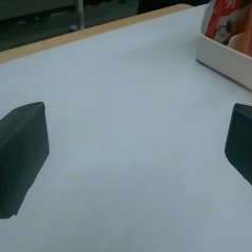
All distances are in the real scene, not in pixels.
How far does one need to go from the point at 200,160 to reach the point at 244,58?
0.181 metres

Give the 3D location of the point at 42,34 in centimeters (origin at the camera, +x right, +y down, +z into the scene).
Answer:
(-70.4, -77.5, 190.4)

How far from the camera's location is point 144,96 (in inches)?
13.17

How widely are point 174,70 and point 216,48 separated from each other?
7.3cm

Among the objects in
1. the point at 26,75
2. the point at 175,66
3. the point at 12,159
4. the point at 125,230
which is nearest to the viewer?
the point at 12,159

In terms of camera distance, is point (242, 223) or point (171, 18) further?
point (171, 18)

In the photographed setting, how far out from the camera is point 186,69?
393mm

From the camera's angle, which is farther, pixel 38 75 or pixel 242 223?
pixel 38 75

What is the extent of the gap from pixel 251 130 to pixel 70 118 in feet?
0.781

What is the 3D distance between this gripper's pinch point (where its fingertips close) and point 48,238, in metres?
0.144

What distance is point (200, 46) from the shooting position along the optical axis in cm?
38.7

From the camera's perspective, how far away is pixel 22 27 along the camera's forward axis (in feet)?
6.443

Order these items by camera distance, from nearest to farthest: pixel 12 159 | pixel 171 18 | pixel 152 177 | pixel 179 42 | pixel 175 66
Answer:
pixel 12 159, pixel 152 177, pixel 175 66, pixel 179 42, pixel 171 18

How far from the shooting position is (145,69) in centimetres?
38.6

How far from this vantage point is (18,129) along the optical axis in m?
0.075

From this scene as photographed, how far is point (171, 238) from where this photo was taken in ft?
0.642

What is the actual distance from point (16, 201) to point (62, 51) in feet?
1.253

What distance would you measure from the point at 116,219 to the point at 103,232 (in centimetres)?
1.5

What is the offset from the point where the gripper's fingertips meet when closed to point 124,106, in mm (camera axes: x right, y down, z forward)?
(-5, -22, 208)

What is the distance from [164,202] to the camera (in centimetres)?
21.9

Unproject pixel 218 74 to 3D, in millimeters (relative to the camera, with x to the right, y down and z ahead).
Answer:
(158, -89, 389)

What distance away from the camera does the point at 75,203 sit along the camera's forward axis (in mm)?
212

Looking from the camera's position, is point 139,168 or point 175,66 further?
point 175,66

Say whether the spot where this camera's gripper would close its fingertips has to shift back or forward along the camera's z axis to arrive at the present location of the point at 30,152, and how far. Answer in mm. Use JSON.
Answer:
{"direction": "back", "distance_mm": 25}

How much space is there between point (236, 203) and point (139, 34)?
1.269 ft

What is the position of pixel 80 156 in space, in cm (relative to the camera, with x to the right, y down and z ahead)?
(-5.0, 3.4, 25.0)

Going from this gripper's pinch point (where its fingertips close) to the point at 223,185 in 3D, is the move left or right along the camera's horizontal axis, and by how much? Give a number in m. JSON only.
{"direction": "right", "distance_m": 0.098}
